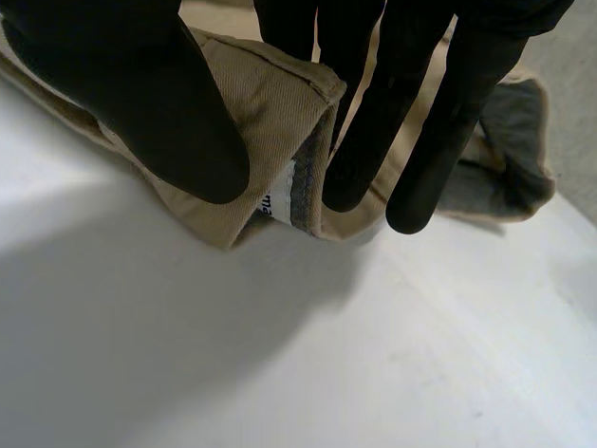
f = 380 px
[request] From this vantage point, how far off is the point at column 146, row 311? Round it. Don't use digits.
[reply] four inches
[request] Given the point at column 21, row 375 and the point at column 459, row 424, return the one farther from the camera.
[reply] the point at column 459, row 424
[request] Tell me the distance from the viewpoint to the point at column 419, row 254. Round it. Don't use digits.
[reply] eight inches
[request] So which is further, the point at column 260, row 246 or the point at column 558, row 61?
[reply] the point at column 558, row 61
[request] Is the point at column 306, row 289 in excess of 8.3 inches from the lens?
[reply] no
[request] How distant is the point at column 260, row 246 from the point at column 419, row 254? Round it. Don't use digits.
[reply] four inches
